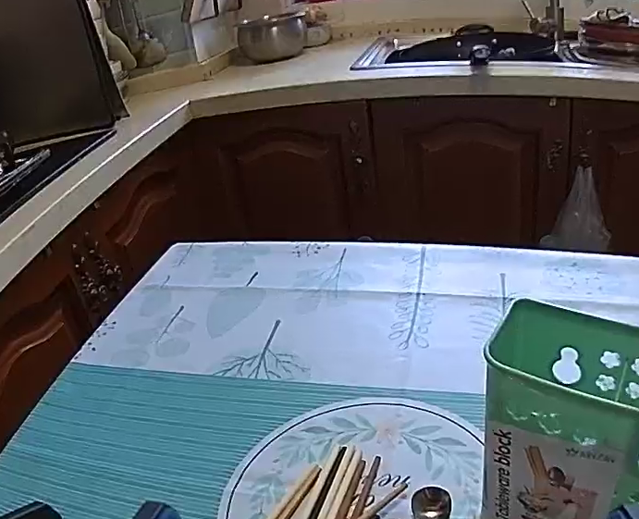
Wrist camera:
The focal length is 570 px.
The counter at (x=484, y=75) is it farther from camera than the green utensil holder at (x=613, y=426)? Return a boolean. True
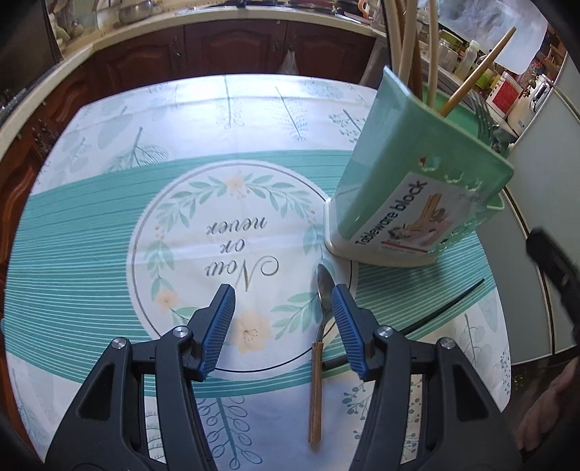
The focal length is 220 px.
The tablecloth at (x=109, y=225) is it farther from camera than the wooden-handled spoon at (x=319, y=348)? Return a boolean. True
